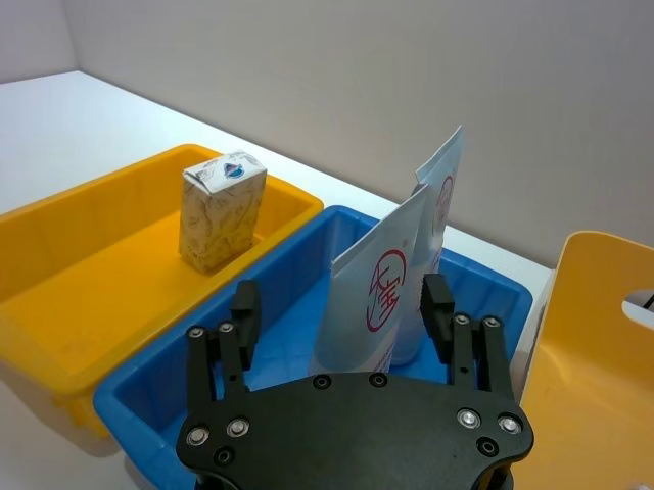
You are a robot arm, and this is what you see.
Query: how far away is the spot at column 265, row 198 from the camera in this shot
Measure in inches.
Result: 14.4in
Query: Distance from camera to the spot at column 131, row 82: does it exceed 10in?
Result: yes
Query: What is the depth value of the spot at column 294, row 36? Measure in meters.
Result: 0.443m
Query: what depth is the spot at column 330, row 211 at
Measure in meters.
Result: 0.340m
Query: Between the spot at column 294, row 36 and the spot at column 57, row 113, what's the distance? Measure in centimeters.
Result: 37.3cm
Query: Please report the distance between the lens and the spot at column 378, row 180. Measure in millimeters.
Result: 488mm
